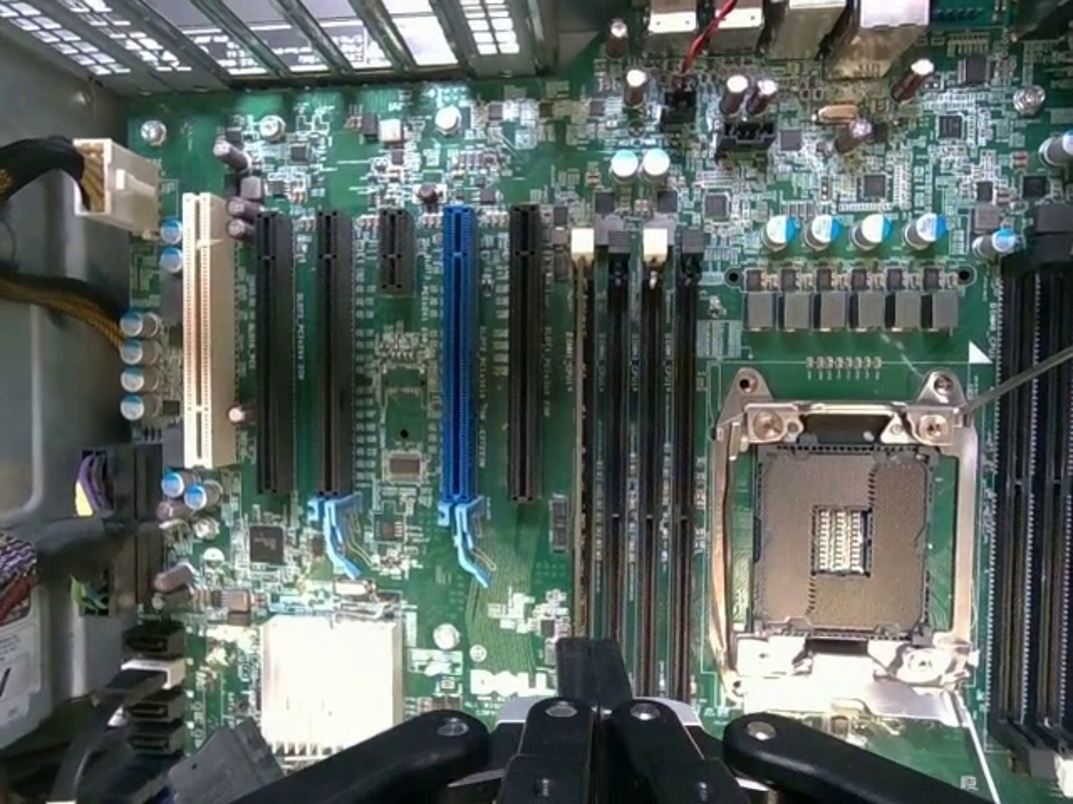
(1) How much is the width of the CPU socket?
A) 0.148 m
B) 0.040 m
C) 0.077 m
Solution: C)
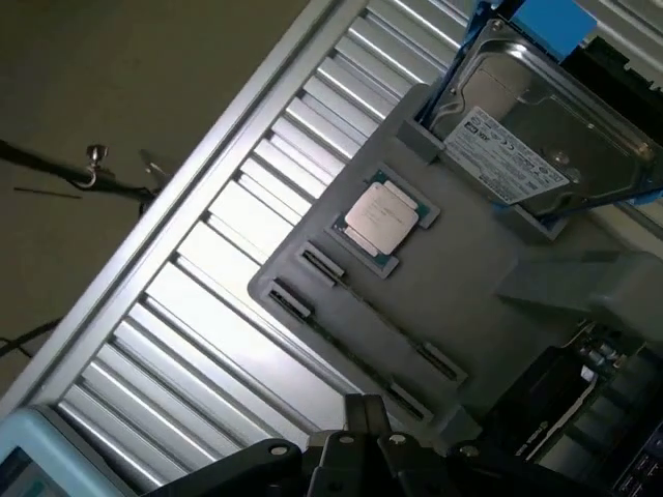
(2) How much is the width of the loose processor chip?
A) 0.192 m
B) 0.042 m
C) 0.090 m
Solution: B)
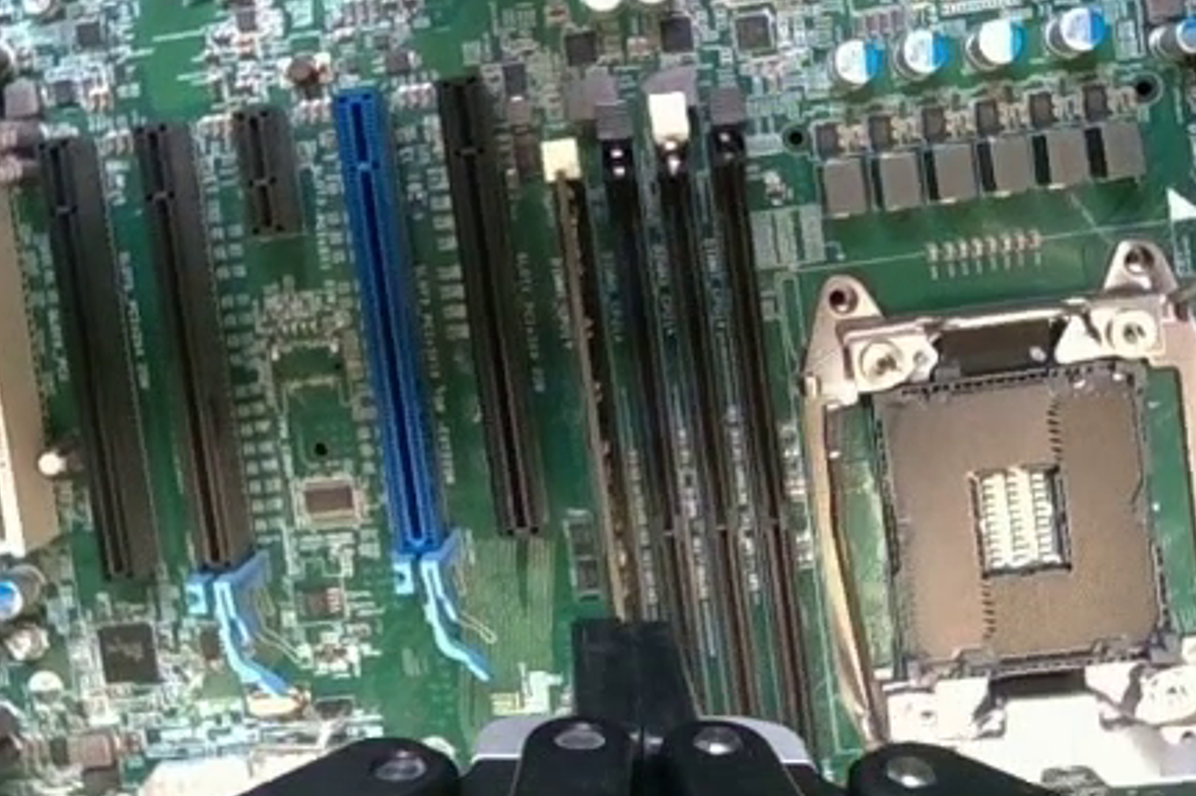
(3) How much is the width of the bare CPU socket?
A) 0.049 m
B) 0.101 m
C) 0.207 m
D) 0.024 m
Solution: A)
